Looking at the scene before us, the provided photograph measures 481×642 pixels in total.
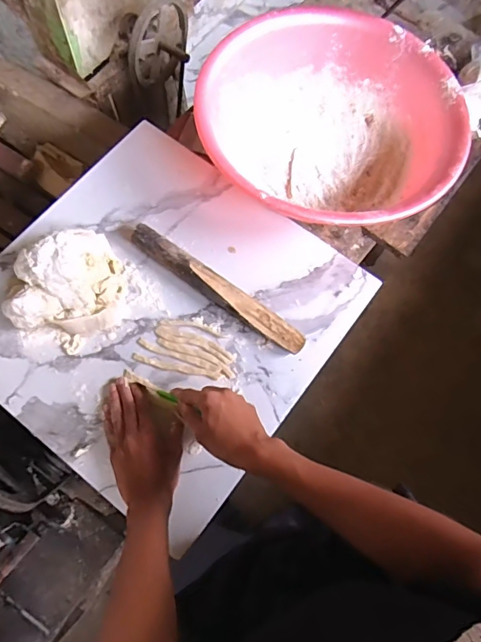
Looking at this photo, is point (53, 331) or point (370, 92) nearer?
point (53, 331)

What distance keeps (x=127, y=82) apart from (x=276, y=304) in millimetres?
725

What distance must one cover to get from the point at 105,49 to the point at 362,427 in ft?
4.247

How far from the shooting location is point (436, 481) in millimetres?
1484

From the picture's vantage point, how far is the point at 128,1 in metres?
1.010

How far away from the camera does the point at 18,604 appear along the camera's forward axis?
0.732 metres

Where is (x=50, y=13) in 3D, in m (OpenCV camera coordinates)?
(-0.373, -0.603, 0.886)

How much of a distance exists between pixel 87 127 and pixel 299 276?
0.659 metres

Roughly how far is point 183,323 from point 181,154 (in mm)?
305

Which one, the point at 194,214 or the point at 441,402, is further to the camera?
the point at 441,402

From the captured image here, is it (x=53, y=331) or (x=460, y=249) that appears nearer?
(x=53, y=331)

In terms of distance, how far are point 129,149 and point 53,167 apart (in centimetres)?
47.4

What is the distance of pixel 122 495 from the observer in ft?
1.917

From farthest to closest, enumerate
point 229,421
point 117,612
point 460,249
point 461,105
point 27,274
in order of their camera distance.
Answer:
point 460,249, point 461,105, point 27,274, point 229,421, point 117,612

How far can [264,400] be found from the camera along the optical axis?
0.652 metres

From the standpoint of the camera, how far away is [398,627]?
1.108ft

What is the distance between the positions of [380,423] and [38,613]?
1.125m

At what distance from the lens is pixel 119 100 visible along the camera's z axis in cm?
108.6

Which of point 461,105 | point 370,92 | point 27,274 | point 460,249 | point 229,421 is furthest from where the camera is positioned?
point 460,249

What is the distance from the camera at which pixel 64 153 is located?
3.924 ft

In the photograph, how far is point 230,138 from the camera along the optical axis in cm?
78.2

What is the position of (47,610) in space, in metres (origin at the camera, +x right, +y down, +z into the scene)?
(-0.311, 0.465, 0.735)

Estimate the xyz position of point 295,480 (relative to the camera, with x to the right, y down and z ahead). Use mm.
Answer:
(56, 164, 472)
